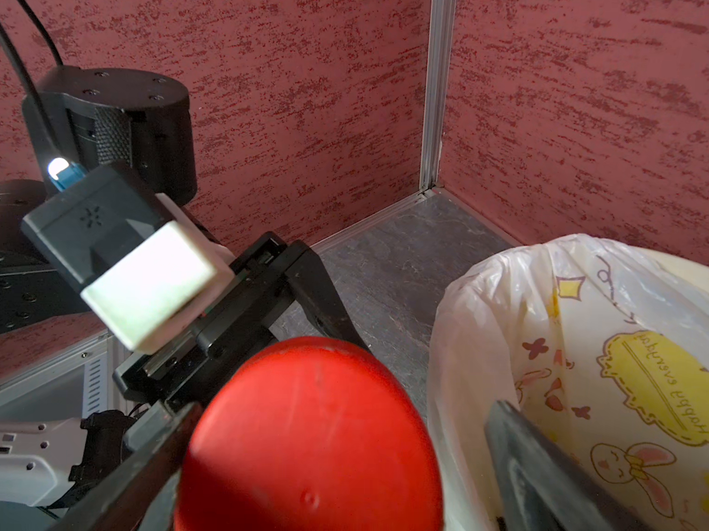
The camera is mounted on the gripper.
Does the TCP fall short of the white bag at pixel [570, 330] after 30 centimetres along its heading? Return a boolean.
false
How far is the fingertip position from the red cap at pixel [310, 450] in cm? Leave out the unit.
1.9
Which way should I jog the tool to line it up with the white bag at pixel [570, 330], left or right?
right
